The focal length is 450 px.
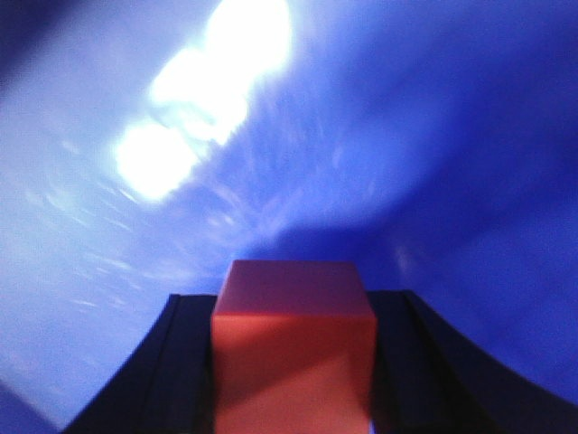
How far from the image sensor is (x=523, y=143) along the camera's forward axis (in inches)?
5.25

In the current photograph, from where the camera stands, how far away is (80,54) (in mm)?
135

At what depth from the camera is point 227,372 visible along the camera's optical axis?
0.092 metres

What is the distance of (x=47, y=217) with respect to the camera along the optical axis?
14.6 cm

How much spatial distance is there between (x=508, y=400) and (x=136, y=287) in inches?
4.75

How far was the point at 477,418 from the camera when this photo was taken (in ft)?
0.218

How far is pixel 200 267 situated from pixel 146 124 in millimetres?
50

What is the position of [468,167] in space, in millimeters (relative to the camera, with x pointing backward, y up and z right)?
(-137, 11, 55)

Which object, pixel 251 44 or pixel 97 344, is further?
pixel 97 344

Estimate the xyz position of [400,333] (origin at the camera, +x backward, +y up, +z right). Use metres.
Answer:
(-0.094, -0.027, 0.023)

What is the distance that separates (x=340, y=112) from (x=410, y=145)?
2.4 cm

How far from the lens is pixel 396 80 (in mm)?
131

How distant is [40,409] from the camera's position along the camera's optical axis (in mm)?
166

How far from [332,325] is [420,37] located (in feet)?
0.283

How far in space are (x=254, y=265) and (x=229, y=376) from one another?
1.26 inches

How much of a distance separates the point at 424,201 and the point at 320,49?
0.185 feet

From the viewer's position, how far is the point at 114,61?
0.135m

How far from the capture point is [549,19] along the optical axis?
124mm

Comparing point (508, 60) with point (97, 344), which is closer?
point (508, 60)

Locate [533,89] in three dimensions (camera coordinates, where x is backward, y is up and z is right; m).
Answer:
(-0.129, 0.033, 0.070)
